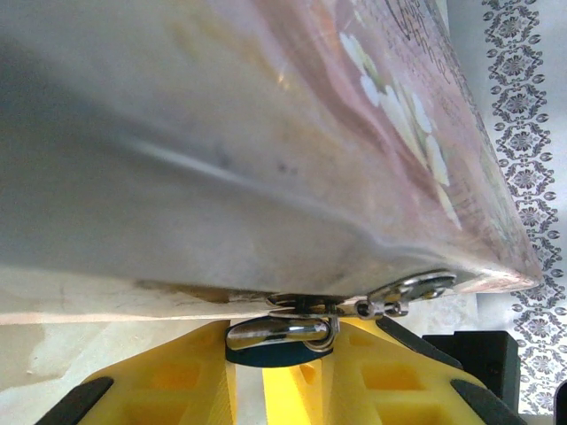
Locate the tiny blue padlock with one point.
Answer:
(276, 351)

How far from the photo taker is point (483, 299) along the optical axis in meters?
0.598

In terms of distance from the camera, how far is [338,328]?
0.079m

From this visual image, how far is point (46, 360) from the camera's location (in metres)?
0.119

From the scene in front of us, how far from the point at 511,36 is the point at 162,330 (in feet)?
2.164

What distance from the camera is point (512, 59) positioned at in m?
0.542

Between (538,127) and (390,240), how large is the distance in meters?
0.627

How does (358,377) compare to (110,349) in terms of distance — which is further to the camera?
(110,349)

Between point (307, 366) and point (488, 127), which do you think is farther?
point (488, 127)

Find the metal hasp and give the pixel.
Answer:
(405, 295)

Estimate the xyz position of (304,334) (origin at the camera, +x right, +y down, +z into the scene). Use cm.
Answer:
(0.5, 2.5, 7.2)

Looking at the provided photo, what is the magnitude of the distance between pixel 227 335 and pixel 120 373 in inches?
0.90

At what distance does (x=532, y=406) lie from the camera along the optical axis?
0.565 m

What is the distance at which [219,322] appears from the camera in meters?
0.091

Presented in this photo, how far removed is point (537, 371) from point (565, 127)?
38.5 cm

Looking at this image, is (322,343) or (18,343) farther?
(18,343)

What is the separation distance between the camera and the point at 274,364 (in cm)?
7.9

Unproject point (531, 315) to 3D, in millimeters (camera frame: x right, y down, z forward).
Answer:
(408, 162, 555)

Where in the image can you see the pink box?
(266,150)

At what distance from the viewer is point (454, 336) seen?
0.159m
